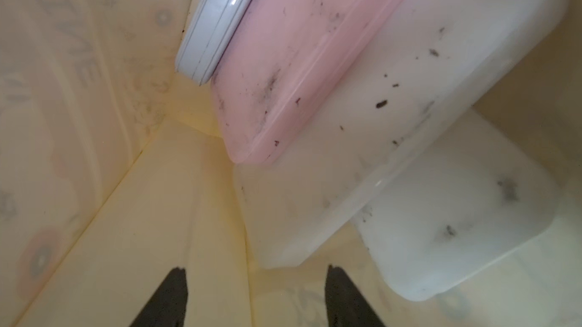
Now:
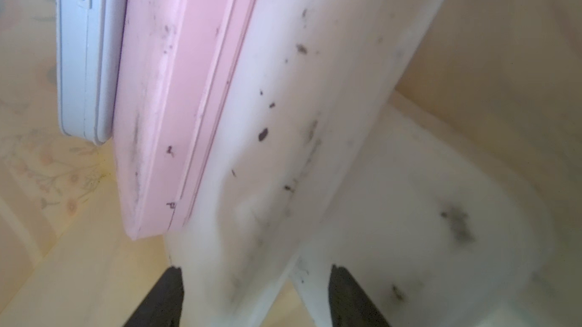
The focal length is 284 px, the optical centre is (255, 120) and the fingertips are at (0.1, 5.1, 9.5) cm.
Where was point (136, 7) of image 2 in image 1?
out of view
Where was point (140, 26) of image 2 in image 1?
[291, 4]
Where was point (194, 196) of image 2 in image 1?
[292, 140]
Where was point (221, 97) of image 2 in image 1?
[344, 71]
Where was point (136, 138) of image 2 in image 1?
[270, 86]
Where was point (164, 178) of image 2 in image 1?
[284, 120]
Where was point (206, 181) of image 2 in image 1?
[307, 131]
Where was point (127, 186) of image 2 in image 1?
[244, 121]
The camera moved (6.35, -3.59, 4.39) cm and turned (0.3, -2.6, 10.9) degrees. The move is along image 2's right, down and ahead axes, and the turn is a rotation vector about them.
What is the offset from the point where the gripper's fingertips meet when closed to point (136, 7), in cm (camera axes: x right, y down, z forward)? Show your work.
Match in image 1: out of view, so can't triangulate
Depth by eye ≈ 13.0 cm
Right of the camera ≈ -5.5 cm
Down from the camera ≈ -4.8 cm
Offset = (right, down, depth) − fingertips = (-5.5, -4.8, 13.0) − (0.1, 5.1, 9.5) = (-5.6, -9.9, 3.5) cm
Between the fingers? no
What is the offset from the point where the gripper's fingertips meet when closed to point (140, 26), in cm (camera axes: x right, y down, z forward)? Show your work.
Match in image 1: (291, 4)
Lens distortion: small
Without the rotation = (291, 4) rotated by (-0.3, 2.6, -10.9) degrees = (281, -1)
Shift in x = 281 − 140 = 141 px
Pixels from centre = 281 − 255 = 26 px
Depth = (focal length × move right − pixels from centre × move ahead) / shift = (284 × 6.35 − 26 × 4.39) / 141 = (1803.4 − 114.14) / 141 = 1689.26 / 141 = 12.0 cm
Right of the camera ≈ -4.9 cm
Down from the camera ≈ -3.7 cm
Offset = (right, down, depth) − fingertips = (-4.9, -3.7, 12.0) − (0.1, 5.1, 9.5) = (-5.0, -8.8, 2.5) cm
Between the fingers? no
